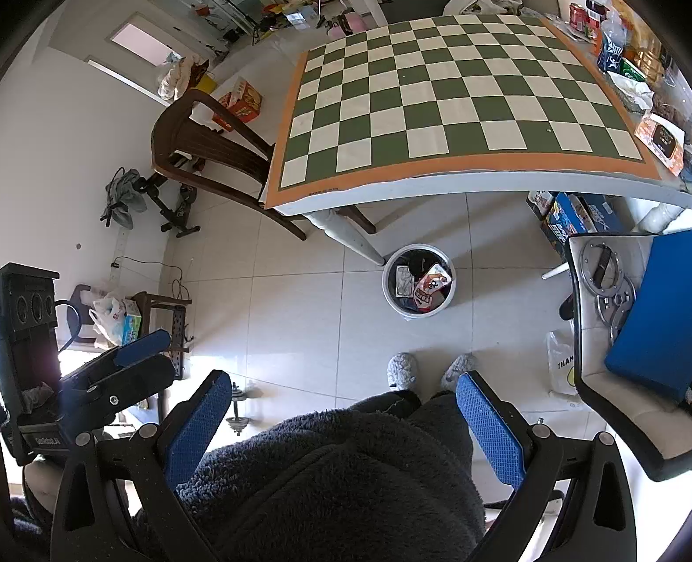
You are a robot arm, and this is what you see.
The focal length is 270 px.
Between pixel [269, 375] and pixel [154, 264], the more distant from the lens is pixel [154, 264].
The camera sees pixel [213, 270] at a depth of 6 feet.
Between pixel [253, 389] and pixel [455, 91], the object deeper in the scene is pixel [253, 389].
